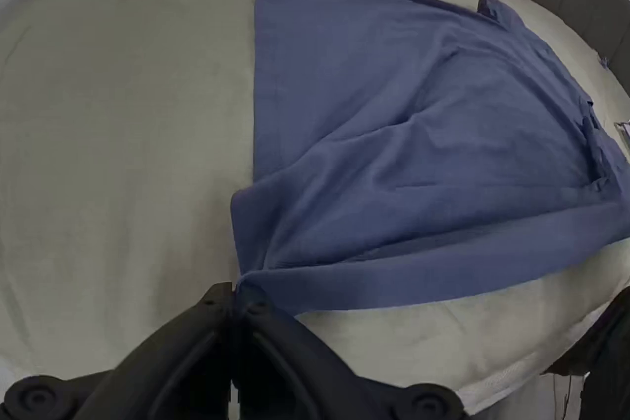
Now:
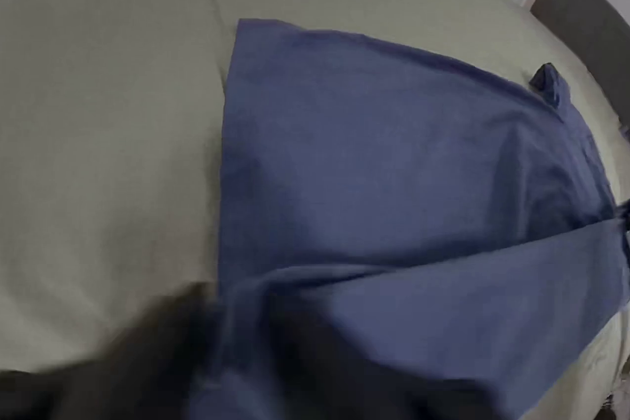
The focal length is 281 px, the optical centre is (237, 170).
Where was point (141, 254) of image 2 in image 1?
[223, 41]
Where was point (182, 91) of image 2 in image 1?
[235, 3]
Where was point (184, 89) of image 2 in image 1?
[236, 2]
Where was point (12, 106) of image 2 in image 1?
[134, 16]
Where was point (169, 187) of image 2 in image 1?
[234, 25]
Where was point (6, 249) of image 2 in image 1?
[143, 52]
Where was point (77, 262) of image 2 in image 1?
[189, 47]
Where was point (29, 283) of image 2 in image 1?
[159, 58]
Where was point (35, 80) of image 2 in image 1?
[146, 7]
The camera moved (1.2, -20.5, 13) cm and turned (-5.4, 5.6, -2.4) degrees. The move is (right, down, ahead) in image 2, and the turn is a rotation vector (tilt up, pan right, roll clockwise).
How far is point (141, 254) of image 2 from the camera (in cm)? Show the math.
Match in image 1: (223, 41)
Lens distortion: too large to triangulate
Depth ≈ 13.1 cm
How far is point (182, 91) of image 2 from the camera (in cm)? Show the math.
Match in image 1: (235, 3)
Lens distortion: too large to triangulate
Depth ≈ 18.6 cm
